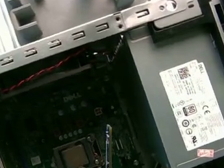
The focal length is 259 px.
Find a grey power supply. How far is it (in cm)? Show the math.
Pixel: (184, 101)
Edge pixels: (163, 40), (202, 163)
Size in the image = √((202 − 163)² + (163 − 40)²) = 129 px
Physical size ≈ 11.9 cm
Distance = focal length × physical size ÷ size in the image = 259 × 11.9 ÷ 129 = 23.9 cm
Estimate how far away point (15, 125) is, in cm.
37.7
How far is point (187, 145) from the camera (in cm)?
23.9
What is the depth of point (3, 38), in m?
0.390
